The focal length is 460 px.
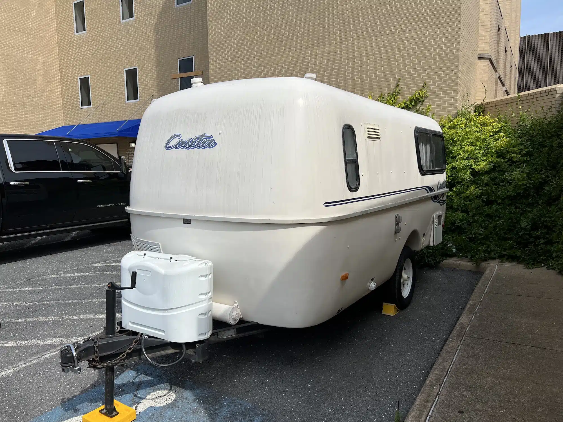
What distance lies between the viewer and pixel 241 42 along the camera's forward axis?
507 inches

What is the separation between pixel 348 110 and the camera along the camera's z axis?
161 inches

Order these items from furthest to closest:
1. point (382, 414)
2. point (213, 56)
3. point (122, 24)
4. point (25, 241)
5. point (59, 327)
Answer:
point (122, 24), point (213, 56), point (25, 241), point (59, 327), point (382, 414)

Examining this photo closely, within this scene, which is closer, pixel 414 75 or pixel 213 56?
pixel 414 75

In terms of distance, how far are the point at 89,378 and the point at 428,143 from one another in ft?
16.5

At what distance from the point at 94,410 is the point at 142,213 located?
1.67 meters

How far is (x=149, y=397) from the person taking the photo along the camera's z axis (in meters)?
3.63

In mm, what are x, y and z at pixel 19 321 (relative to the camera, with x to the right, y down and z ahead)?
(-3058, 1285, 5336)

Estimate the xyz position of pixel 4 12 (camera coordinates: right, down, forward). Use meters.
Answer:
(-11.45, -8.22, 18.94)

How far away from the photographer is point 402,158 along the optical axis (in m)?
5.27

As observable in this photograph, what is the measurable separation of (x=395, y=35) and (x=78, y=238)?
861cm

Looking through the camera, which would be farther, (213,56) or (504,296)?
(213,56)

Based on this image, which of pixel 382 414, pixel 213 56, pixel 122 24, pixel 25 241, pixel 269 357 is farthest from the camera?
pixel 122 24

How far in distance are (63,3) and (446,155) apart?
62.8ft

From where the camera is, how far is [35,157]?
805cm

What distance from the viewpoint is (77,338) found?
479 centimetres

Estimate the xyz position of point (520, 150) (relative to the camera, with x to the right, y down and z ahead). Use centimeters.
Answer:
(447, -113, 856)

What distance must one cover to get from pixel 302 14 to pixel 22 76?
14060 mm

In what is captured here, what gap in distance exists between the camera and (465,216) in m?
8.53

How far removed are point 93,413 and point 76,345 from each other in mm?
590

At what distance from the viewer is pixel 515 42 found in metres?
22.7

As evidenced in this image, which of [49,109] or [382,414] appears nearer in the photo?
[382,414]

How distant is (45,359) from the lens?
4.33m
